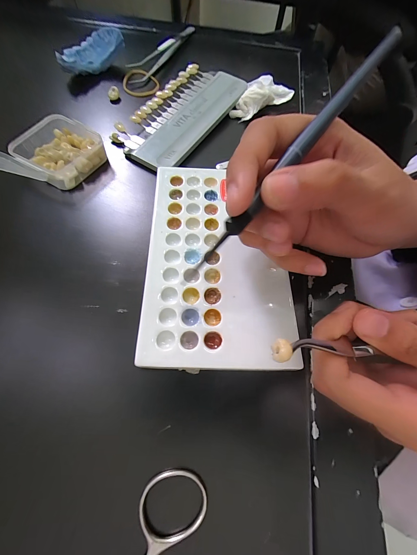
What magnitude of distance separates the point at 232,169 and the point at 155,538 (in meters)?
0.16

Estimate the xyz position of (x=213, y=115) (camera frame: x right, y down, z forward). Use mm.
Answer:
(5, -153, 230)

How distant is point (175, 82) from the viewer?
0.806ft

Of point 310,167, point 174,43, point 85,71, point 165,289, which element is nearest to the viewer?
point 310,167

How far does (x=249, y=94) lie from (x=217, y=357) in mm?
246

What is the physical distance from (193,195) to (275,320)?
0.362 feet

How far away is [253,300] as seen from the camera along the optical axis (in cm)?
15.2

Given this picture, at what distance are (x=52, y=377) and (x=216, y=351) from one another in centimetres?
73.9

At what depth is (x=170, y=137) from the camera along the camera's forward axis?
218 mm

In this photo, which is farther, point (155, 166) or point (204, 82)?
point (204, 82)

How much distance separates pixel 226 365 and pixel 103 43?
340 millimetres

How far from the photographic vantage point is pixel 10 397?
60.5cm

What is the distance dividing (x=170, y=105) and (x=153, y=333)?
22.3 cm

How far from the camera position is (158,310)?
14.6 cm

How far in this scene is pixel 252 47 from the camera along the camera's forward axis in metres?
0.31

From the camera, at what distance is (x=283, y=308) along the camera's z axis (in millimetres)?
151

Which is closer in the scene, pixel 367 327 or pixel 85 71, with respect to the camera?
pixel 367 327

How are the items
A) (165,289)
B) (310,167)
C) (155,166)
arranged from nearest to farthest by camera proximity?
(310,167), (165,289), (155,166)

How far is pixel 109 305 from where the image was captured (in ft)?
2.49

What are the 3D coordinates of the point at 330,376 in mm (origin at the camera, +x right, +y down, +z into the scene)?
(54, 44, 107)

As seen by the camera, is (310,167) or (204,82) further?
(204,82)

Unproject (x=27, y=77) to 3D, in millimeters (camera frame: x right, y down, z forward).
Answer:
(-308, -340, 413)

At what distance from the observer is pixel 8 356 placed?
637 mm
